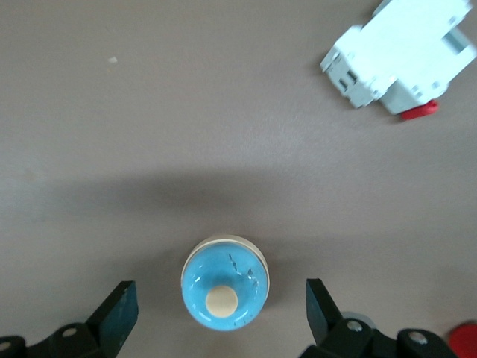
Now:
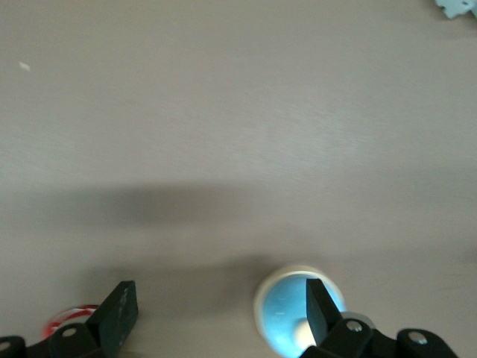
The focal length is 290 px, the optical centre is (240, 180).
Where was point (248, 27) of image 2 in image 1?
[152, 138]
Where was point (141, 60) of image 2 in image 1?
[51, 180]
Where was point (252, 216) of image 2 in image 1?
[173, 324]
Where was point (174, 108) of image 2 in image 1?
[88, 224]
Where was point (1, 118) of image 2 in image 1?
out of view
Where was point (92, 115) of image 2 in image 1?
[10, 237]
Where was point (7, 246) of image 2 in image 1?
out of view
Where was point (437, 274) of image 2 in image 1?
out of view
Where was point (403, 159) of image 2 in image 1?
[324, 257]
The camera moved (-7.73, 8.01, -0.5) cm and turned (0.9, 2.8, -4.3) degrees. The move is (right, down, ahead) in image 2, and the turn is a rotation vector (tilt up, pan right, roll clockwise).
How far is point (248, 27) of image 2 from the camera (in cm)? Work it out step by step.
Match in image 1: (152, 138)
Lens distortion: small
With the camera's turn undone = (152, 138) rotated by (-0.9, -2.8, 4.3) degrees = (140, 135)
Disparity in x = 140 - 248 = -108 px
Pixels from centre = 140 - 240 = -100 px
Depth = (focal length * move right - pixels from centre * move ahead) / disparity = (290 * (-7.73) - (-100) * (-0.5)) / (-108) = (-2241.7 - 50) / (-108) = -2291.7 / (-108) = 21.2 cm
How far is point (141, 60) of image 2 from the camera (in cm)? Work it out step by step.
Match in image 1: (51, 180)
Lens distortion: small
With the camera's turn undone = (51, 180) rotated by (-0.9, -2.8, 4.3) degrees = (31, 169)
Disparity in x = 31 - 141 = -110 px
Pixels from centre = 31 - 240 = -209 px
Depth = (focal length * move right - pixels from centre * move ahead) / disparity = (290 * (-7.73) - (-209) * (-0.5)) / (-110) = (-2241.7 - 104.5) / (-110) = -2346.2 / (-110) = 21.3 cm
